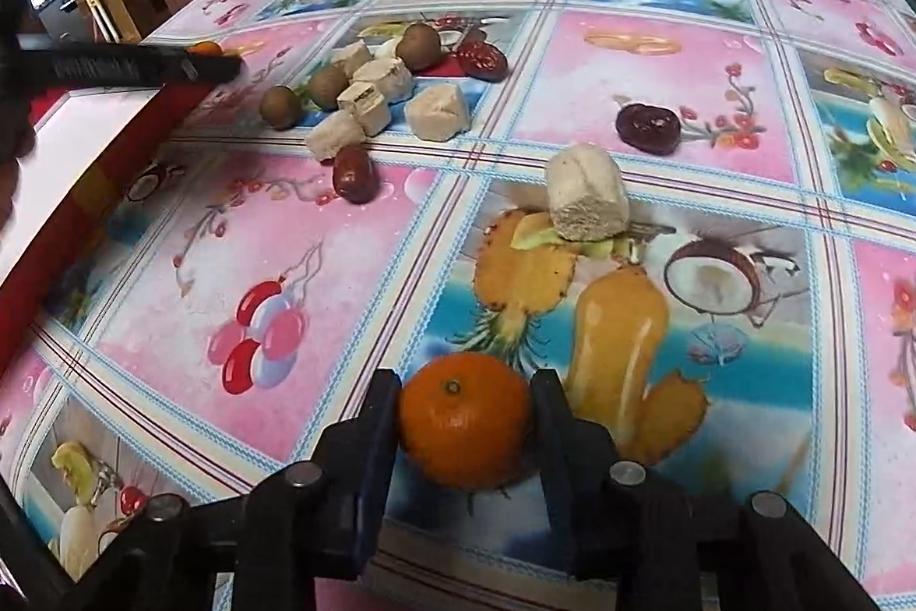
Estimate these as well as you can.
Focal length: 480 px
Which is nearer to bumping into the top border of the picture: the dark date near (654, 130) or the orange near (463, 418)?
the dark date
If a banner gradually covered the image from the top down, which of the orange near (463, 418) or the dark date would be hidden first?
the dark date
Of the dark date and the orange near (463, 418), how many sit further right in the photo than the orange near (463, 418): none or one?
one
Turning the image 90 degrees counterclockwise, in which half would the dark date land, top or bottom?
top
If they were matching objects, which would take up more pixels in this wrist-camera shot, the orange near (463, 418) or the dark date?
the orange
